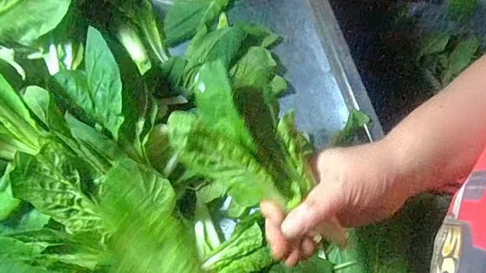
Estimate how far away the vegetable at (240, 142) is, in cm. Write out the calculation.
Edge pixels: (174, 111), (299, 203)
Real span ≈ 11.6 cm
Span in the image = √((299 − 174)² + (203 − 111)²) = 155 px
Focal length ≈ 400 px
Depth = focal length × real span / span in the image = 400 × 11.6 / 155 = 29.9 cm
